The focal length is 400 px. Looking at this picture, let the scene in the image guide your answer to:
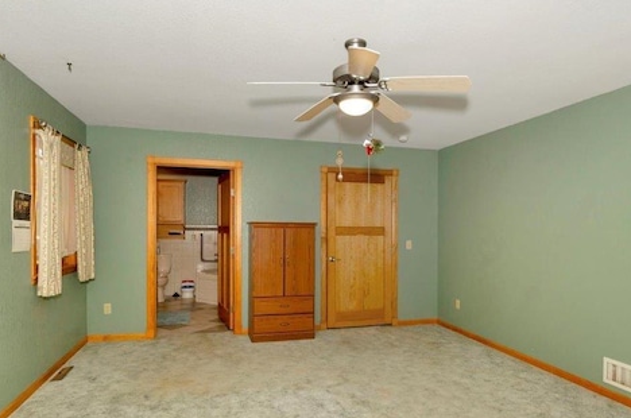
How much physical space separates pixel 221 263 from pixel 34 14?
397 cm

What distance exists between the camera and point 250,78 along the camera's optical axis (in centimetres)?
319

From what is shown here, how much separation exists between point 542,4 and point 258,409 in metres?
3.09

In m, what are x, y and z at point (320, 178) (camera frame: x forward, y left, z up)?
(5.44, -0.06, 0.40)

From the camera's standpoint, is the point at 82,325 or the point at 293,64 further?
the point at 82,325

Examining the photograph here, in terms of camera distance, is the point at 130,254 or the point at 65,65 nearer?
the point at 65,65

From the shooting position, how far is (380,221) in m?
5.63

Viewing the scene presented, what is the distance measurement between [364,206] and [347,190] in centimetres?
34

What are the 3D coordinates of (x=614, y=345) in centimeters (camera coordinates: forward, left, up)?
(324, -243, -112)

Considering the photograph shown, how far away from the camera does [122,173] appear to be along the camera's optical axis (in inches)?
187

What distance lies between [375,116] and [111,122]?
294 cm

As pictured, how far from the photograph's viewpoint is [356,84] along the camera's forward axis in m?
2.24

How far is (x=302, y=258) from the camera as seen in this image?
494 cm

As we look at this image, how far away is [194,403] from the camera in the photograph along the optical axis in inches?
118

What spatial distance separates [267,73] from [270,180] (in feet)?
7.50

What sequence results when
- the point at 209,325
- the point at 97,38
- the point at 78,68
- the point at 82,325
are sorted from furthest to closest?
1. the point at 209,325
2. the point at 82,325
3. the point at 78,68
4. the point at 97,38

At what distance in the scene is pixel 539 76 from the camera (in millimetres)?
3109

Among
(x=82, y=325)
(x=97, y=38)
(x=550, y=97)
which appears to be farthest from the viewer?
(x=82, y=325)

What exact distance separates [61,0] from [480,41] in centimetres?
237

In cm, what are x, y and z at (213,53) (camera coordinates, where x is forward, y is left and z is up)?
(272, 68, 103)

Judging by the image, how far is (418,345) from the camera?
4.61 m

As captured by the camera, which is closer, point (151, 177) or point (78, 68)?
point (78, 68)

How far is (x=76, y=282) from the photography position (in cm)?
423
